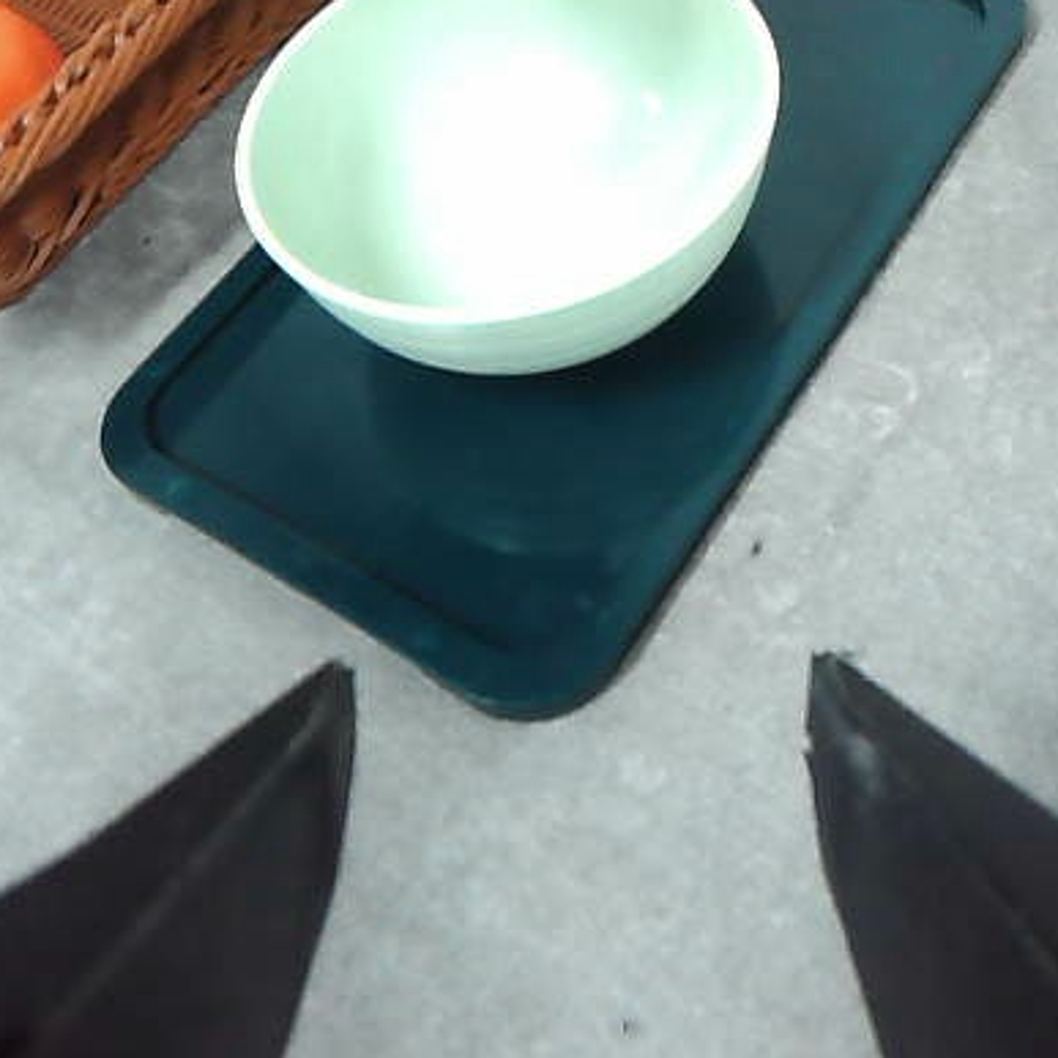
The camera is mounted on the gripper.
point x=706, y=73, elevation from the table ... 44 millimetres
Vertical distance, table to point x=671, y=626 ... 0 millimetres
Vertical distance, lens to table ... 270 millimetres
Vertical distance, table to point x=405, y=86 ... 41 millimetres
